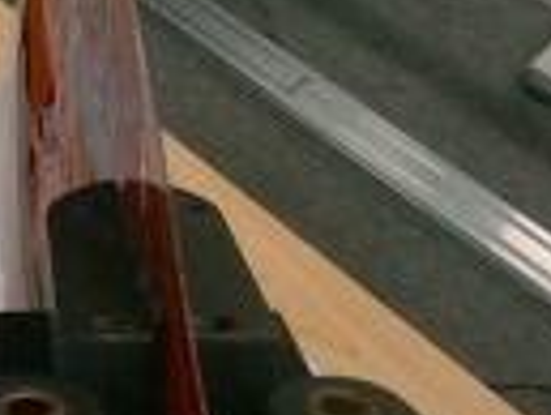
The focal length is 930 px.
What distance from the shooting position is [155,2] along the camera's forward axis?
4.852 feet

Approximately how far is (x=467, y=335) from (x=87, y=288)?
124.0cm

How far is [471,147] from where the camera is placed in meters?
1.467

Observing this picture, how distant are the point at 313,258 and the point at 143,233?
409mm

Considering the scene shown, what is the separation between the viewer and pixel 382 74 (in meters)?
1.506

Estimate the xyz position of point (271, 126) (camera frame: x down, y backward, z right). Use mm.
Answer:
(-119, -1399, -12)

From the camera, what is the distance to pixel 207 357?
81 mm

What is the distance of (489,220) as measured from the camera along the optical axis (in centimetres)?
139.8

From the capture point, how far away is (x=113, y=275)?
89mm

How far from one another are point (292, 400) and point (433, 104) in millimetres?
1450

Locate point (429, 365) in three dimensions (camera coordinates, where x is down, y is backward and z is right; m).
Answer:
(0.077, -0.485, 0.071)

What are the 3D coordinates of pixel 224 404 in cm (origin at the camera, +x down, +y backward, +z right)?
(1.7, -8.0, -0.5)

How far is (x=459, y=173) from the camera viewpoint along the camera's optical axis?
1433 mm

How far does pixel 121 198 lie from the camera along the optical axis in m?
0.103

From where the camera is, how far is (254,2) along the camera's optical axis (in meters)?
1.532
